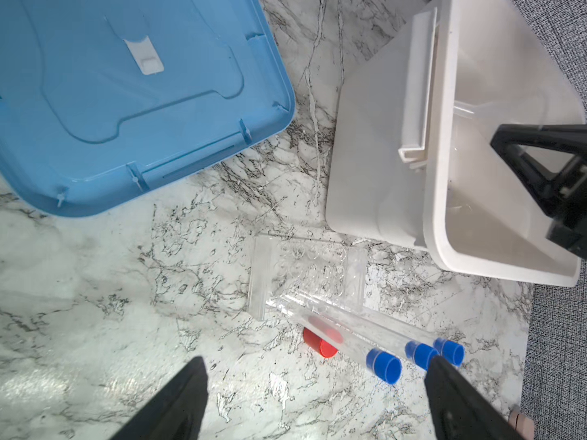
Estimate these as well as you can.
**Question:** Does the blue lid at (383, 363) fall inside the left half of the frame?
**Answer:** No

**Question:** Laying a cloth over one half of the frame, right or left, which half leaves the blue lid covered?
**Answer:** Right

